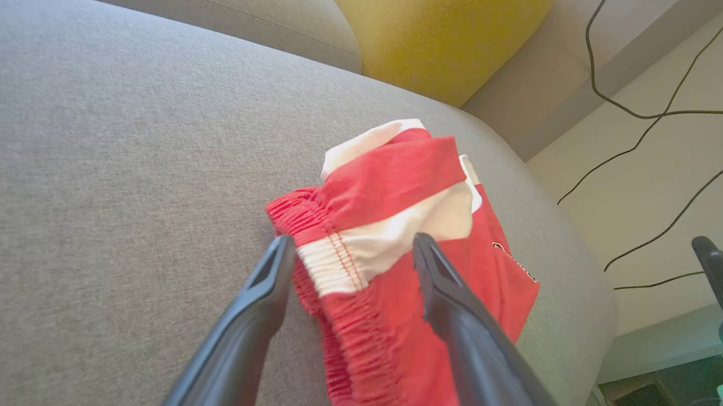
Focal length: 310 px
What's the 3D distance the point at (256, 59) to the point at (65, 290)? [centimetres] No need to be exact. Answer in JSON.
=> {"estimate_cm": 25}
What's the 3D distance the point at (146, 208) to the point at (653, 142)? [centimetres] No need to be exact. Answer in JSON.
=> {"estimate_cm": 100}
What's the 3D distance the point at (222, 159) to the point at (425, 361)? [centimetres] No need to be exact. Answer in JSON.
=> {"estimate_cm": 16}
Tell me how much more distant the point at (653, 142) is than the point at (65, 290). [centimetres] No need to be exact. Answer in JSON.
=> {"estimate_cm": 62}
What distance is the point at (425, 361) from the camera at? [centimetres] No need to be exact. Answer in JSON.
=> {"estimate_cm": 12}
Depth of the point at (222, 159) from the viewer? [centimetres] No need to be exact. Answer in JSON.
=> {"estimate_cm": 19}
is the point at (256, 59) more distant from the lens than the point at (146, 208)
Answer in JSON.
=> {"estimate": true}
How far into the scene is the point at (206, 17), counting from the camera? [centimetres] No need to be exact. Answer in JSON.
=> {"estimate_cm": 42}
